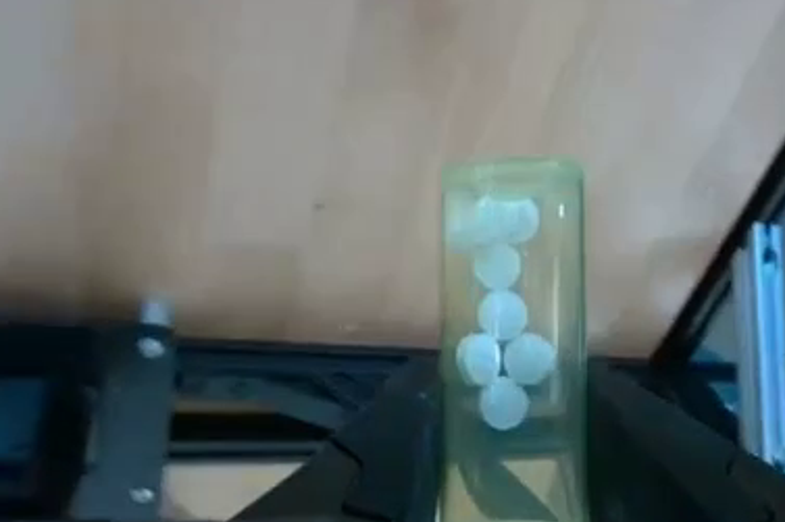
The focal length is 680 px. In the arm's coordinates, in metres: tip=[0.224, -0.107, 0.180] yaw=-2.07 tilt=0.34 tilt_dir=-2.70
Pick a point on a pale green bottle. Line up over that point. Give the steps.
Pale green bottle: pixel (504, 387)
Spot straight below the gripper: (509, 386)
Gap right in the image: about -0.004 m
Gap up in the image: about 0.005 m
Image right, in the arm's axes = (cos(yaw), sin(yaw)) = (cos(-2.07), sin(-2.07)) = (-0.479, -0.878)
Image up, in the arm's axes = (-sin(yaw), cos(yaw)) = (0.878, -0.479)
Move = gap right * image right + gap up * image up = -0.004 * (-0.479, -0.878) + 0.005 * (0.878, -0.479) = (0.006, 0.001) m
Target = tip + move = (0.224, -0.107) + (0.006, 0.001) = (0.230, -0.106) m
Length of the move = sqrt(0.006^2 + 0.001^2) = 0.006 m
Lined up before the move (within 0.02 m)? 0.006 < 0.02, so yes
